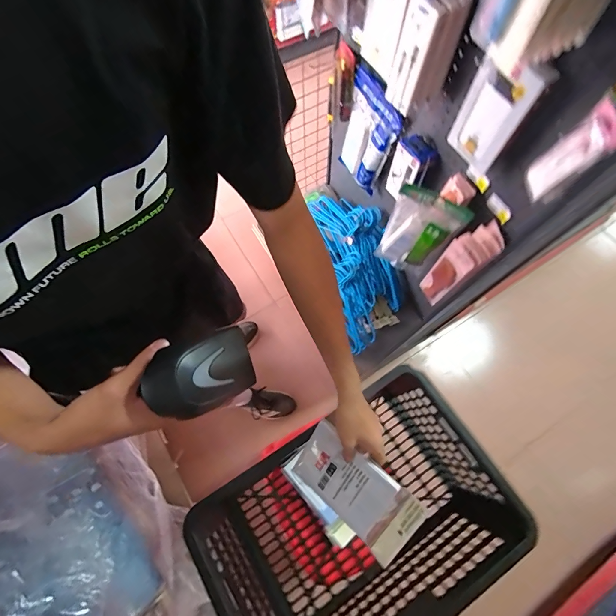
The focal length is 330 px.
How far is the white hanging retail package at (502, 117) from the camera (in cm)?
58.5
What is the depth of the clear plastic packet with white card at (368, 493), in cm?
52.6
